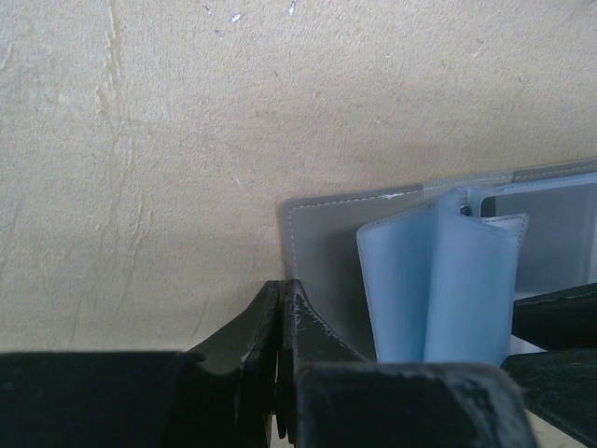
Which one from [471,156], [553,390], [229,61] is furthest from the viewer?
[471,156]

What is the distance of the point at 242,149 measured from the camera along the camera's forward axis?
13.9 cm

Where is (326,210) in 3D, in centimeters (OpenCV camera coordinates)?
(1.0, -0.7, 15.0)

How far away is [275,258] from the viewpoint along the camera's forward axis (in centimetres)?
15.2

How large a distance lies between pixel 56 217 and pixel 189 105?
65mm

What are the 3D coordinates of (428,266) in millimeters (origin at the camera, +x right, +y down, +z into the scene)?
(46, 14, 134)

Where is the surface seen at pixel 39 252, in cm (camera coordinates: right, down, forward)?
(-10.0, 1.0, 13.6)

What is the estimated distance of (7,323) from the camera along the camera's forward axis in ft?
0.464

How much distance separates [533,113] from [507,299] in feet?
0.301

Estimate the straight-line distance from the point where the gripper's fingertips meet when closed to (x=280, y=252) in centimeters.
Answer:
1.5

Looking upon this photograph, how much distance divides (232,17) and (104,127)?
0.060 m

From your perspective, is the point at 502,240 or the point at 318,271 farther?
the point at 318,271

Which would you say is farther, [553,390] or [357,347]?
[357,347]

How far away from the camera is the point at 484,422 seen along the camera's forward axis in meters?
0.030

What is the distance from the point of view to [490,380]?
32 millimetres

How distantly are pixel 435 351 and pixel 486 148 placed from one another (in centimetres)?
8.8

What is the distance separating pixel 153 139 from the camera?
133 millimetres

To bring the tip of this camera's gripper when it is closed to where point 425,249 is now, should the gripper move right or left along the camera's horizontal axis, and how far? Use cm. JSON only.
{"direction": "right", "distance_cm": 5.3}

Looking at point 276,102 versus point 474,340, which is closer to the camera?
point 474,340

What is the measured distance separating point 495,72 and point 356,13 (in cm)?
6.3

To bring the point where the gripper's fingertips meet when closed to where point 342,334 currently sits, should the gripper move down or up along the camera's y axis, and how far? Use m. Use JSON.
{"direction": "down", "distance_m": 0.023}

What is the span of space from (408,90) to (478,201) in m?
0.056

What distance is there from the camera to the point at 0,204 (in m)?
0.130

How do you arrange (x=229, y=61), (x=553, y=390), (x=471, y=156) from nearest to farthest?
(x=553, y=390) → (x=229, y=61) → (x=471, y=156)

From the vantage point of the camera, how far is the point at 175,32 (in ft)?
0.411

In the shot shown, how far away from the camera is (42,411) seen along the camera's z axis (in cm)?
3.0

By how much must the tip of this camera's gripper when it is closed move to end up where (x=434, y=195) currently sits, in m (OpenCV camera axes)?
(0.065, -0.038, 0.008)
